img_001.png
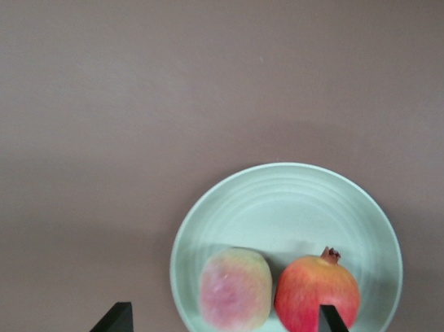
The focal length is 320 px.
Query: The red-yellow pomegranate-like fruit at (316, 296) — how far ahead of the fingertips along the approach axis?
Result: The gripper's remaining advance to be level with the red-yellow pomegranate-like fruit at (316, 296) is 10 centimeters.
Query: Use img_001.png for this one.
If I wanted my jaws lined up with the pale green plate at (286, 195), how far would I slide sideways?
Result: Centering the tool tip on the pale green plate at (286, 195) calls for a sideways translation of 5 centimeters to the right.
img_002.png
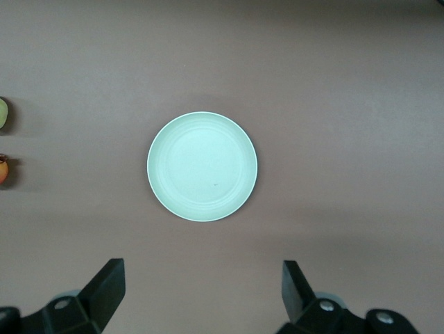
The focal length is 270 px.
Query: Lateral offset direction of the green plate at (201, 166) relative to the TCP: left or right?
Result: From the hand's current position, the green plate at (201, 166) is to the left.
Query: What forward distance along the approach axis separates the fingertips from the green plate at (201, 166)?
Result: Measured along the approach axis, the fingertips are short of the green plate at (201, 166) by 41 centimeters.
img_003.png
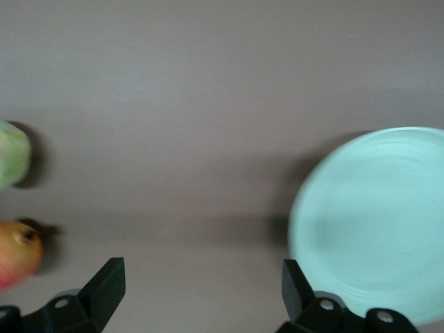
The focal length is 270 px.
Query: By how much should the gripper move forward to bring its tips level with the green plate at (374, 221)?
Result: Measured along the approach axis, the fingertips are short of the green plate at (374, 221) by 14 centimeters.
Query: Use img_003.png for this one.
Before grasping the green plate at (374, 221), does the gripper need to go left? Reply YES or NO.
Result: NO
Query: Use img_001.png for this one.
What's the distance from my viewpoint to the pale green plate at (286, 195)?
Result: The distance from the camera to the pale green plate at (286, 195) is 31 centimeters.
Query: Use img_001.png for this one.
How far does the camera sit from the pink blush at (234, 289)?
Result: Relative to the camera, the pink blush at (234, 289) sits at a depth of 28 centimeters.
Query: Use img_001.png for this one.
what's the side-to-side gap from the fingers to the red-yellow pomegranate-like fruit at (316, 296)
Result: To be in line with the red-yellow pomegranate-like fruit at (316, 296), the fingertips should slide 7 centimeters to the right.
